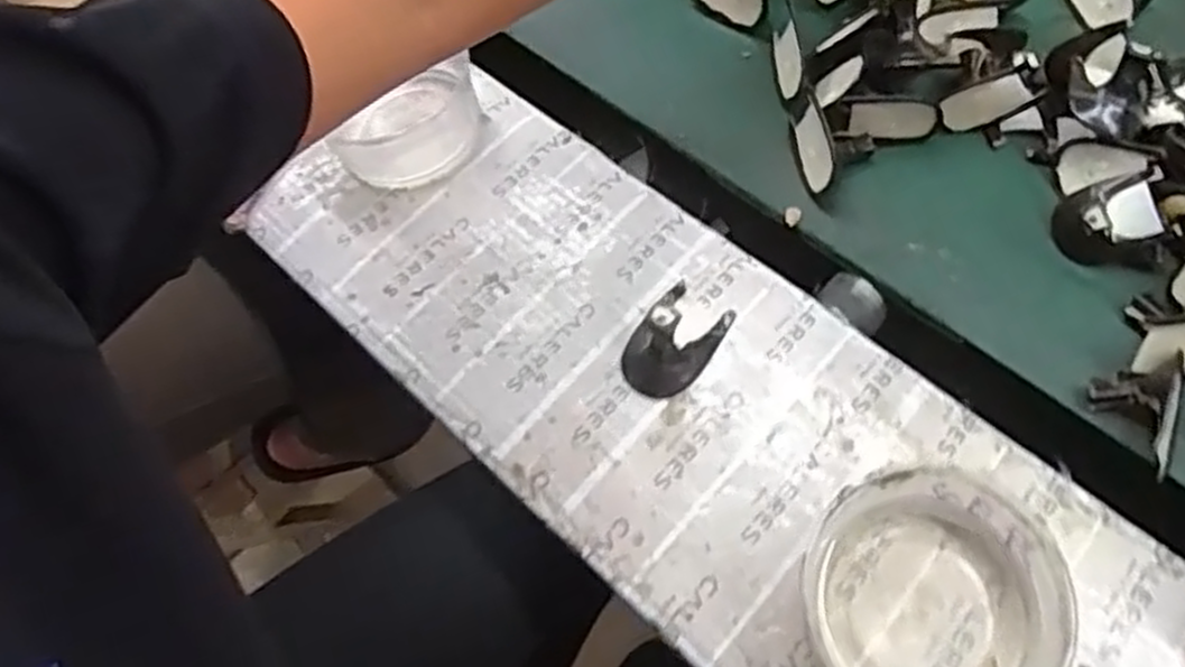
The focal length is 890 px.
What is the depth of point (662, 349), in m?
0.493
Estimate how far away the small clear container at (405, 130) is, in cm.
60.9
